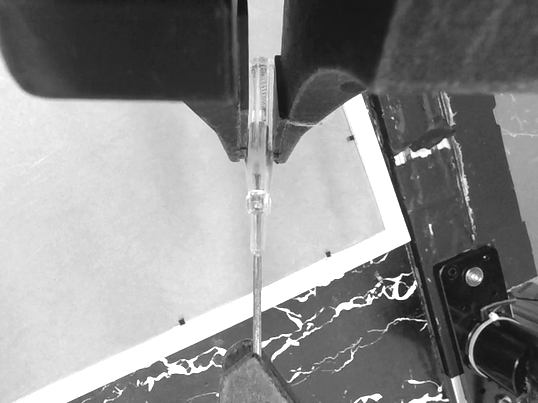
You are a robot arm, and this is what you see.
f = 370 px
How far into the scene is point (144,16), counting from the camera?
~1.1 in

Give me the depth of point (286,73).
~2.7 in

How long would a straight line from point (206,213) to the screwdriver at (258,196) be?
~6.6 in

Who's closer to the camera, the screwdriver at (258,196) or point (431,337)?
the screwdriver at (258,196)

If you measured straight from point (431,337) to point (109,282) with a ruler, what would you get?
~12.7 in

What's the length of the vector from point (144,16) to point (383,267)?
~14.6 in

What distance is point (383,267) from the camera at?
~14.5 in

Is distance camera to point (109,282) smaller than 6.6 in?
no

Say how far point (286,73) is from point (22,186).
~10.8 in

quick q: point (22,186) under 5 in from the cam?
no

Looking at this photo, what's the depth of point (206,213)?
~11.8 in

